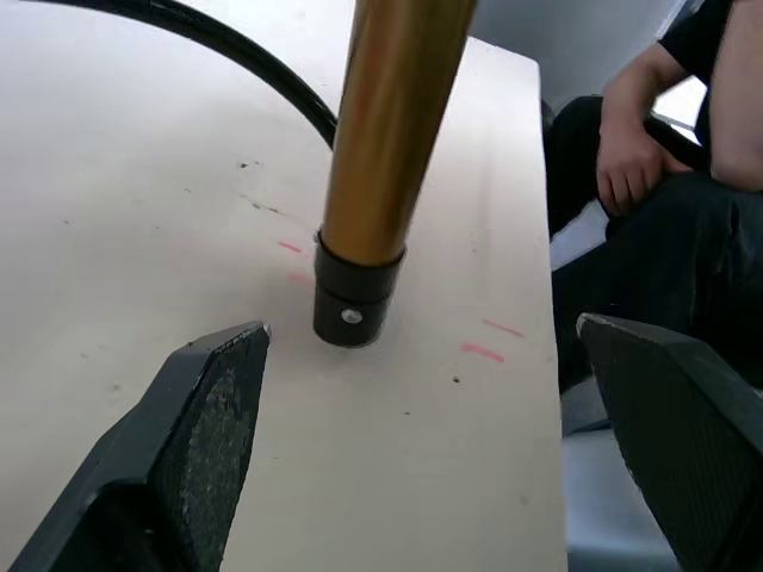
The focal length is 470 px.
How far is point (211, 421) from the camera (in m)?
0.07
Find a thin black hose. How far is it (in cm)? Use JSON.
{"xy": [271, 66], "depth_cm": 15.5}
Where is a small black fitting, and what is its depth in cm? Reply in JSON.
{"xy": [353, 292], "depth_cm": 15.6}
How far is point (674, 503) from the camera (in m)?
0.07
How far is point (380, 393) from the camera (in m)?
0.17
